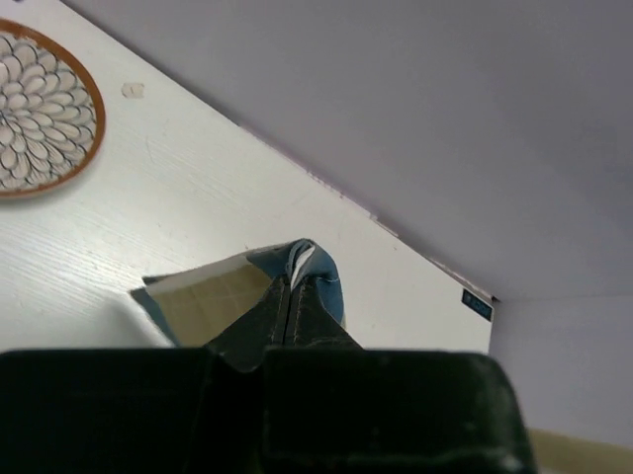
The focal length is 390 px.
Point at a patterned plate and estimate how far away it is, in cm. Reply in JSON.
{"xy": [40, 114], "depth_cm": 45.2}
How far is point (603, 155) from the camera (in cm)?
45.6
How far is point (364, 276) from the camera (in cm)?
68.8
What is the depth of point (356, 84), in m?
0.476
